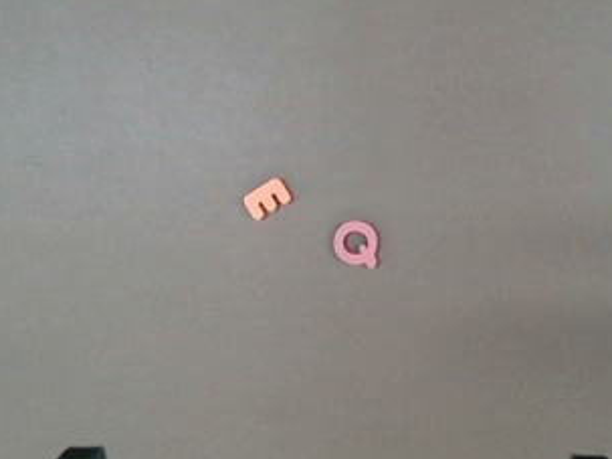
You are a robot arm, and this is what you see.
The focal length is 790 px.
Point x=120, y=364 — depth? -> 62 cm
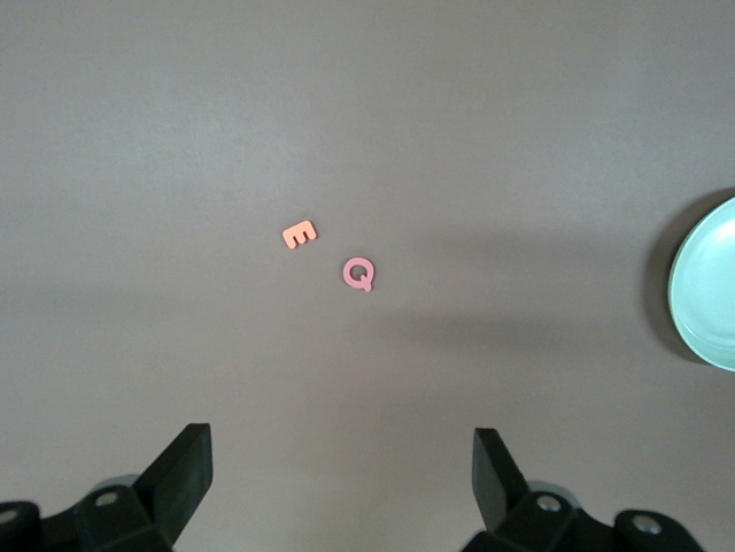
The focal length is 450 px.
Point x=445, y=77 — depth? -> 44 cm
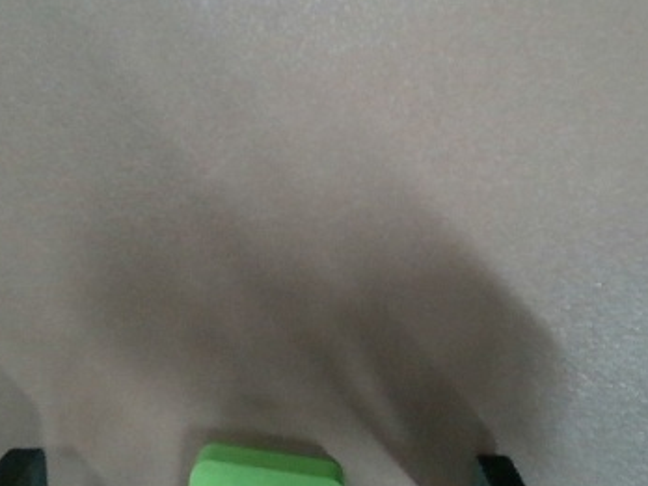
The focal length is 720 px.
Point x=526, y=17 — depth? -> 13 cm
